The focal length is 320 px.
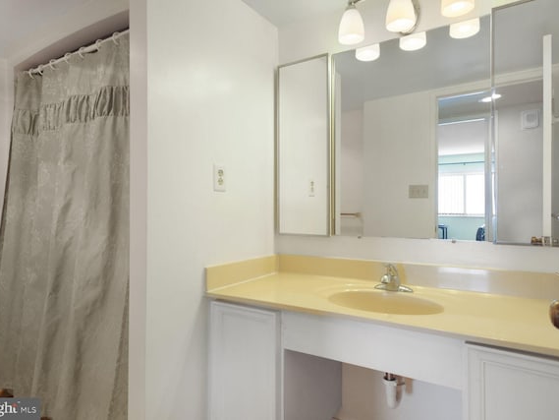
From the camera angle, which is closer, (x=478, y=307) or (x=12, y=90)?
(x=478, y=307)

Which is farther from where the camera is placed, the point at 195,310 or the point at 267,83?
the point at 267,83

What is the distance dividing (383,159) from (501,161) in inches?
18.9

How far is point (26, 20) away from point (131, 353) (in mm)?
1844

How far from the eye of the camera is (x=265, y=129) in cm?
173

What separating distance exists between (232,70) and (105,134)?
2.19 feet

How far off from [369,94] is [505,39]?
22.4 inches

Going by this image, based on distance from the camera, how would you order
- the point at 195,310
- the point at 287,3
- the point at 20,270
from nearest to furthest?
the point at 195,310, the point at 287,3, the point at 20,270

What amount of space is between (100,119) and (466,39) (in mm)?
1677

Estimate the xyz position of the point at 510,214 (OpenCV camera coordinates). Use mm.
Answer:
(926, 19, 1245)

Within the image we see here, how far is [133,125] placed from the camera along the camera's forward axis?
119 cm

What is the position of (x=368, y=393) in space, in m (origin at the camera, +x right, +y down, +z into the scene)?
(0.46, 0.95, 1.62)

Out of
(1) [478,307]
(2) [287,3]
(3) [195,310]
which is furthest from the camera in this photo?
(2) [287,3]

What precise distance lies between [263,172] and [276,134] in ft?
0.81

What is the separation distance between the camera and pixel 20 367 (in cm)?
187

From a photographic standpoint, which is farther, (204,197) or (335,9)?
(335,9)

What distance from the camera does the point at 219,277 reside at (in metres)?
1.42

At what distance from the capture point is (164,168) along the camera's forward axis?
3.95 ft

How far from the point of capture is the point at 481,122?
131 centimetres

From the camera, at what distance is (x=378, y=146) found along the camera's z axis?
1.55 metres

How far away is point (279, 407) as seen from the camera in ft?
4.01

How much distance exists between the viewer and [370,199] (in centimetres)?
157

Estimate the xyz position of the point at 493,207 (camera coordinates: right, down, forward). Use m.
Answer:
(0.88, -0.01, 1.28)
